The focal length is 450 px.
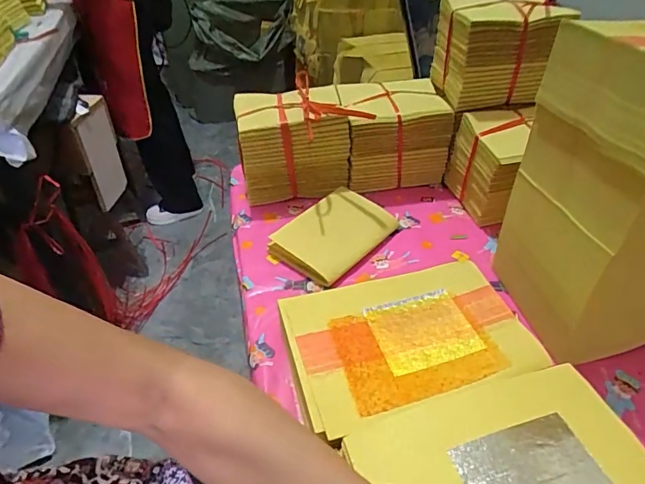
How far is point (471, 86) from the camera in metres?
0.639

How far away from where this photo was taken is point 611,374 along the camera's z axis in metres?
0.473

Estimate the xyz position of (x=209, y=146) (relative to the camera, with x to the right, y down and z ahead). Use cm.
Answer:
(-57.9, -48.9, 229.1)

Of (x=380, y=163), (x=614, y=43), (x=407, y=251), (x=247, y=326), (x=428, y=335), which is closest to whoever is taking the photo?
(x=614, y=43)

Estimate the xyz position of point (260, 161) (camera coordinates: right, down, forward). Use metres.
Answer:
(-0.094, -0.123, 0.676)

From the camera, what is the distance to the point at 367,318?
19.27 inches

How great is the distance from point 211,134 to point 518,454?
7.440 ft

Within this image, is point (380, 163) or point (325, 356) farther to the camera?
point (380, 163)

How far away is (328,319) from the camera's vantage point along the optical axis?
0.486 metres

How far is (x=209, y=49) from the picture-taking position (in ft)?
8.461

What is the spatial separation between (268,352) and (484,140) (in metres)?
0.399

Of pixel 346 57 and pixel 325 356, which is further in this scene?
pixel 346 57

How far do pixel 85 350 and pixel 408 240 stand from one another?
1.541 ft

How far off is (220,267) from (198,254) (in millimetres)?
131

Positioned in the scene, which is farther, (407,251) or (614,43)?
(407,251)

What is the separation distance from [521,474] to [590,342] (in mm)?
205

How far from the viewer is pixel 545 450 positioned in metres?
0.355

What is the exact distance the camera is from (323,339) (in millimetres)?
466

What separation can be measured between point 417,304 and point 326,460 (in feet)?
0.846

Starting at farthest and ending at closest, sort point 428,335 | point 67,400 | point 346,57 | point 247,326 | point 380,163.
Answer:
point 346,57 > point 380,163 > point 247,326 > point 428,335 > point 67,400

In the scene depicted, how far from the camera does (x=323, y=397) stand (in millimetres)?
414

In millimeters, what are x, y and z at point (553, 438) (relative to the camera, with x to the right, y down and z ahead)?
(189, 160, 363)

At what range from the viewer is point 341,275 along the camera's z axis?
23.28 inches
